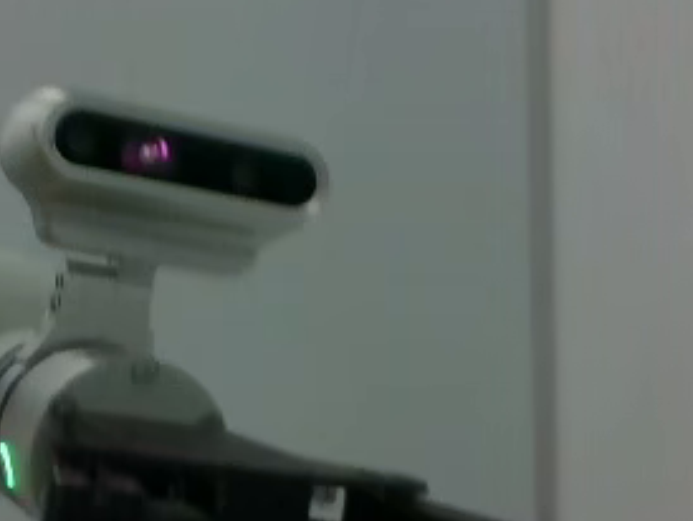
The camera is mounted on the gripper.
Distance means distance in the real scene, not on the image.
Between the point at column 64, row 36 and the point at column 661, row 92, the distance is 0.6m.
Between the point at column 534, row 163 and the point at column 355, row 390, the distance is 0.3m.
Between the point at column 608, row 228 and the point at column 342, row 244, the distance is 0.3m.
In the comparison between the point at column 562, row 281 and the point at column 661, row 92, the closer to the camera is the point at column 661, row 92.
In camera coordinates, the point at column 355, row 390 has a depth of 1.5m.
The image puts the point at column 534, row 163 at a depth of 1.5m.
Relative to the camera, the point at column 64, row 36 sits at a depth of 1.5m.
